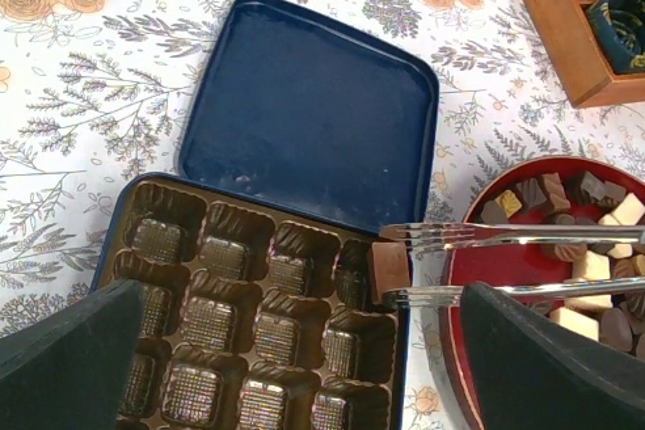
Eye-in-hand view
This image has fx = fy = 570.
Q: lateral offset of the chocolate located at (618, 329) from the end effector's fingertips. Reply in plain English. It's 243 millimetres to the right.
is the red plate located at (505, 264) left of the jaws No.
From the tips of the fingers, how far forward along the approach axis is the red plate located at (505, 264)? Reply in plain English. Looks like 180 millimetres.
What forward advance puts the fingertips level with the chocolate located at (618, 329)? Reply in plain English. Close to 135 millimetres.
